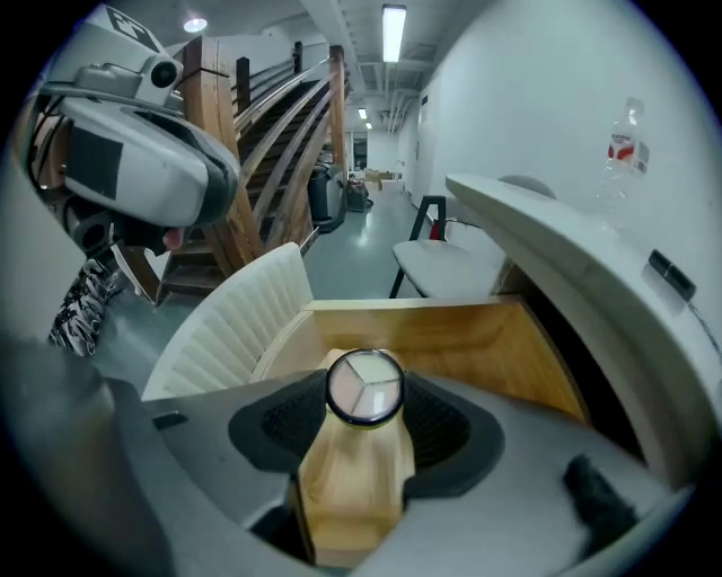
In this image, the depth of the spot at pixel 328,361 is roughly 231 millimetres.
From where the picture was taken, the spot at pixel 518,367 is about 172 millimetres away.
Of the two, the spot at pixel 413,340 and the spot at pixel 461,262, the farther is the spot at pixel 461,262.
